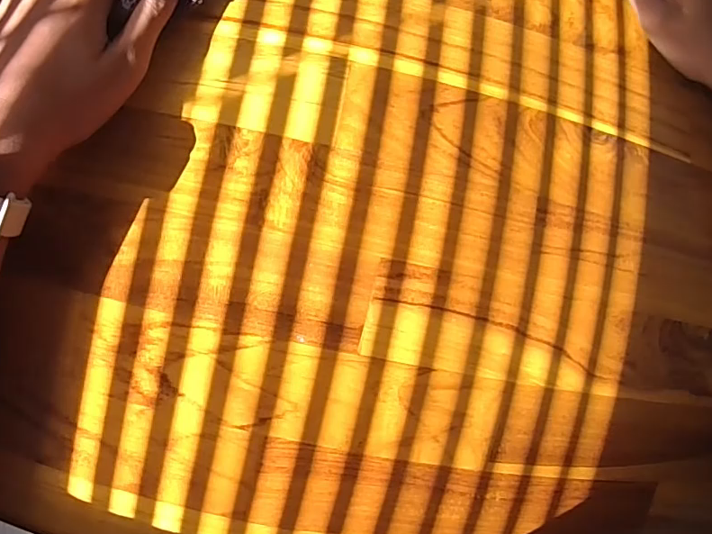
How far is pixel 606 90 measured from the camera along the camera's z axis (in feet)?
0.99

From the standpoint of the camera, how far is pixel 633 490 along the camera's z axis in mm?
296

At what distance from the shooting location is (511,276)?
0.29 m

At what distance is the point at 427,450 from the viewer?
0.919 feet

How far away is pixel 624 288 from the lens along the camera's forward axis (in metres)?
0.30

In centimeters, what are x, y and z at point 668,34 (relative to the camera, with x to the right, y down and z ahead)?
(20.2, -13.7, 28.6)

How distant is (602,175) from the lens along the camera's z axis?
299mm

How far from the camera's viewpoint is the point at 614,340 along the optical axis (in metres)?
0.30

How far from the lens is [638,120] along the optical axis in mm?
306

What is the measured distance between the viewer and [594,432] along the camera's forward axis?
29.2cm

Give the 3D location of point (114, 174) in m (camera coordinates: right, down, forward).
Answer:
(-0.123, -0.047, 0.263)

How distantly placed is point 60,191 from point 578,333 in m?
0.29

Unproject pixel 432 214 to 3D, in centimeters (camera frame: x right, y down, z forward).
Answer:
(4.0, -2.7, 28.5)
